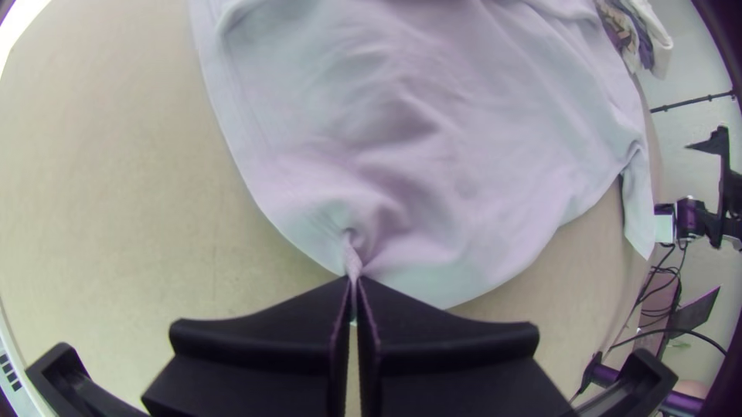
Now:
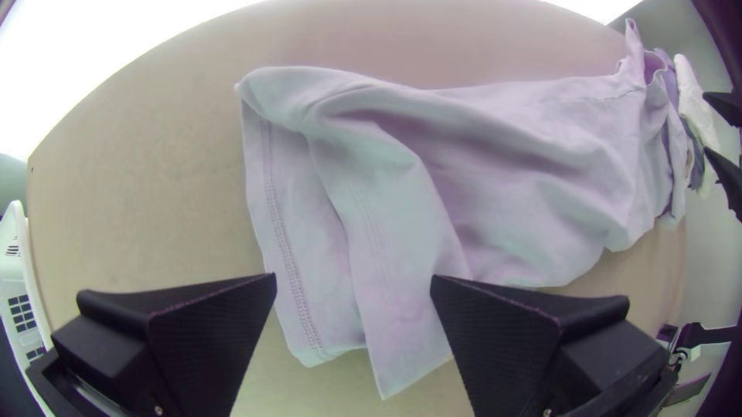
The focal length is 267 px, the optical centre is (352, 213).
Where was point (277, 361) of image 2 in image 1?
[153, 48]
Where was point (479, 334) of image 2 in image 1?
on the gripper
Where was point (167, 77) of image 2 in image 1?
out of view
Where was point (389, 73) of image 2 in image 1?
out of view
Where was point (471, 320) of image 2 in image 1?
on the gripper
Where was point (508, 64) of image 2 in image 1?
out of view
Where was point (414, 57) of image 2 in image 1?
out of view
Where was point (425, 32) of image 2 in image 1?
out of view
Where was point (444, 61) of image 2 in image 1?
out of view
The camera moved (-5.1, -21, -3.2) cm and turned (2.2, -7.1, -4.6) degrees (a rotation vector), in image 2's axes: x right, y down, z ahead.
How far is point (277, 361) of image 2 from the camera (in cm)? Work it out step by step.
In image 1: (153, 48)
Lens distortion: too large to triangulate
Depth by eye ≈ 15.7 cm
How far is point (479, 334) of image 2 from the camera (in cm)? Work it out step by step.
In image 1: it moves with the camera, so can't triangulate
Depth by eye ≈ 7.0 cm
